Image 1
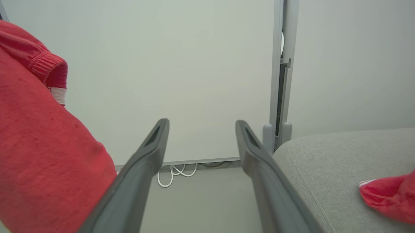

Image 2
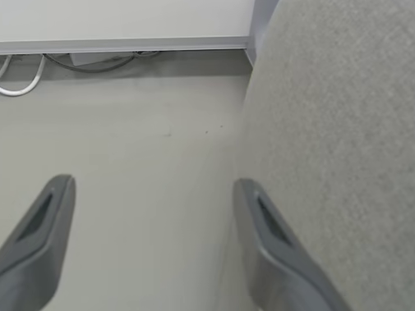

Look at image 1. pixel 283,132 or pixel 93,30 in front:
pixel 93,30
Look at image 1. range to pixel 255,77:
63.6 cm
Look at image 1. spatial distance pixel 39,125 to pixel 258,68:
61.7 cm
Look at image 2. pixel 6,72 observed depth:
61.9 cm
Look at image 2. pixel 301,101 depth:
21.1 cm
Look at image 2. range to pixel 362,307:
14.3 cm
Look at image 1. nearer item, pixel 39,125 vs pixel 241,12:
pixel 39,125
